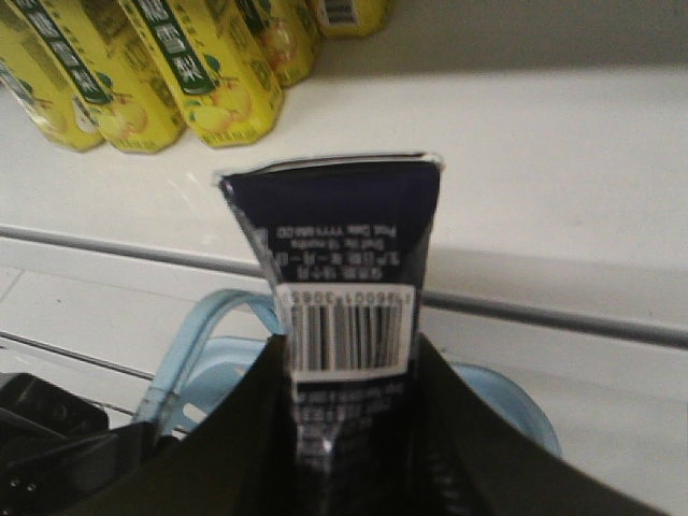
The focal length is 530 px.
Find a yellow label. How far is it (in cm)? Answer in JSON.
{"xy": [220, 80], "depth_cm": 32.8}
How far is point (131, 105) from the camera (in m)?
0.360
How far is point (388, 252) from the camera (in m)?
0.087
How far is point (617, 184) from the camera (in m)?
0.267
